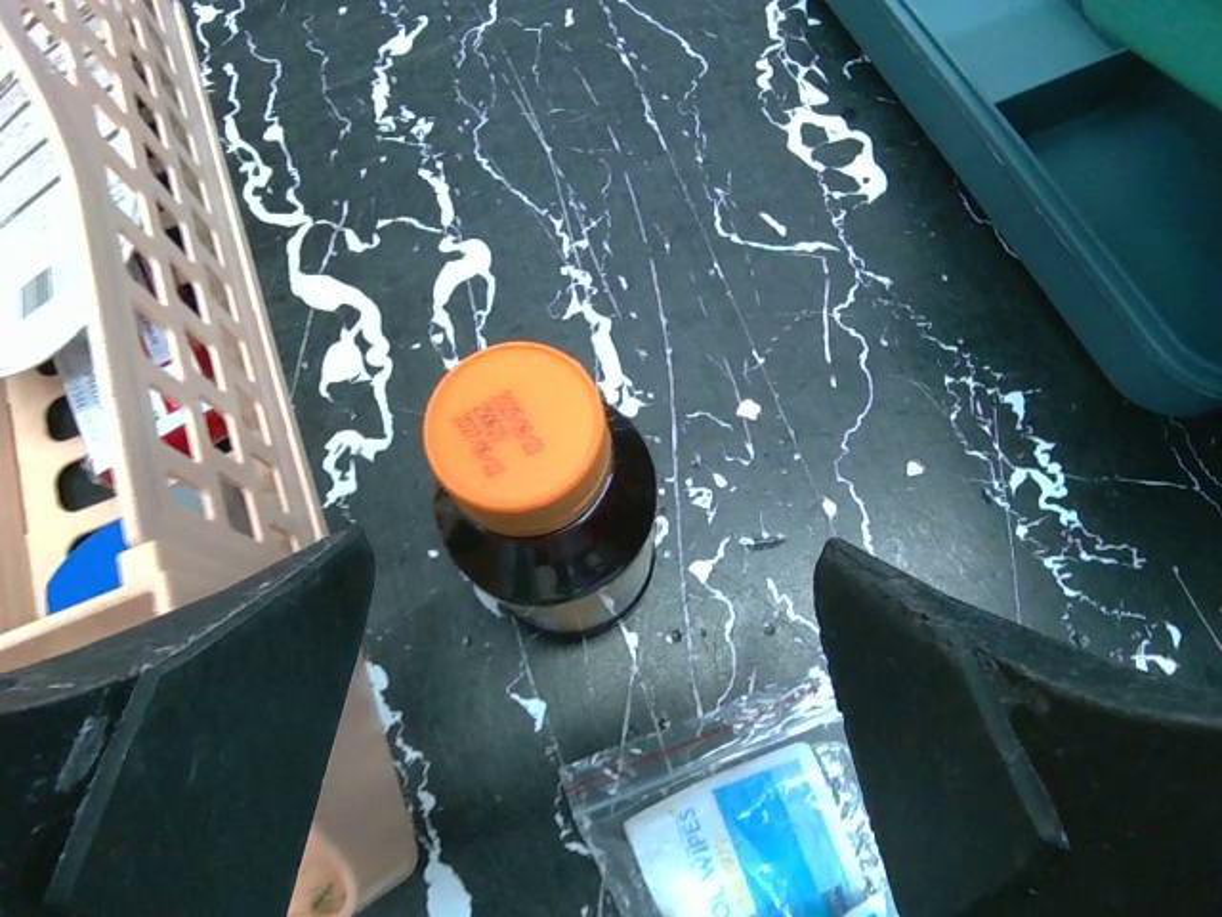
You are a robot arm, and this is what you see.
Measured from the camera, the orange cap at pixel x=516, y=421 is 11.5 cm away.
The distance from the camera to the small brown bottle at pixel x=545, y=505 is 11.2 cm.
